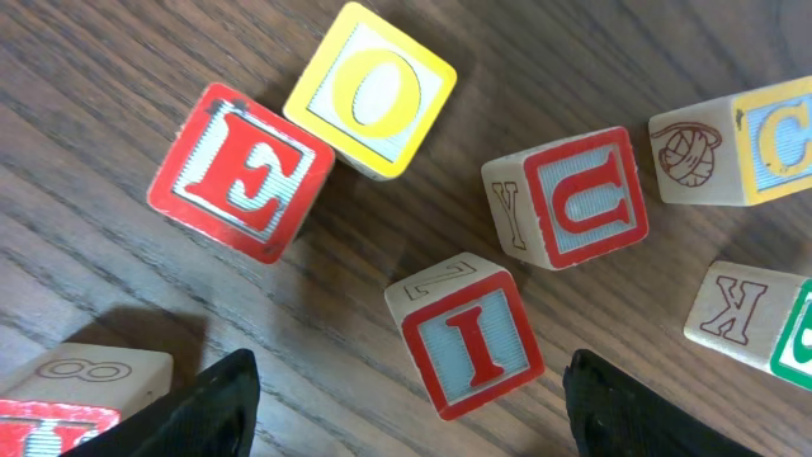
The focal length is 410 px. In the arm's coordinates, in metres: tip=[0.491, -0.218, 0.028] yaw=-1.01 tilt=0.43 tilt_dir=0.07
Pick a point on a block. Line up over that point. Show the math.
Block: at (368, 99)
Spot straight below the gripper: (383, 329)
Gap right in the image ≈ -0.008 m
Gap up in the image ≈ 0.062 m
Image right, in the arm's axes = (cos(yaw), sin(yaw)) = (cos(-1.01), sin(-1.01)) = (0.532, -0.847)
Image up, in the arm's axes = (-sin(yaw), cos(yaw)) = (0.847, 0.532)
Move = gap right × image right + gap up × image up = -0.008 × (0.532, -0.847) + 0.062 × (0.847, 0.532) = (0.048, 0.040) m
Goal = tip + move = (0.491, -0.218) + (0.048, 0.040) = (0.539, -0.178) m
Distance to move = √(0.048² + 0.040²) = 0.062 m
Lined up before moving (within 0.02 m)? 0.062 ≥ 0.02, so no
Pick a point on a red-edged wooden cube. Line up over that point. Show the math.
Red-edged wooden cube: at (241, 178)
Spot straight below the gripper: (383, 329)
Gap right in the image ≈ -0.036 m
Gap up in the image ≈ 0.045 m
Image right, in the arm's axes = (cos(yaw), sin(yaw)) = (cos(-1.01), sin(-1.01)) = (0.532, -0.847)
Image up, in the arm's axes = (-sin(yaw), cos(yaw)) = (0.847, 0.532)
Move = gap right × image right + gap up × image up = -0.036 × (0.532, -0.847) + 0.045 × (0.847, 0.532) = (0.019, 0.054) m
Goal = tip + move = (0.491, -0.218) + (0.019, 0.054) = (0.510, -0.164) m
Distance to move = √(0.019² + 0.054²) = 0.057 m
Lined up before moving (within 0.02 m)? 0.057 ≥ 0.02, so no
